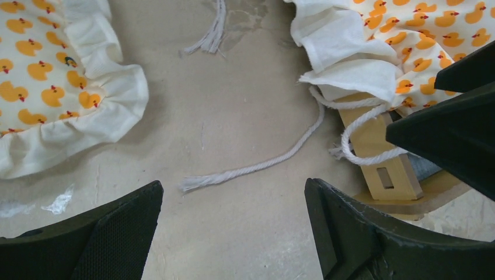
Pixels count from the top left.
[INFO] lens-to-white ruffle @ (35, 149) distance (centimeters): 19.2
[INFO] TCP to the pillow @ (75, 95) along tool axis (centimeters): 8.1
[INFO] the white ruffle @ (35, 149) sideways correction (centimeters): left by 15.9
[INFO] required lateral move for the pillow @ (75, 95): left
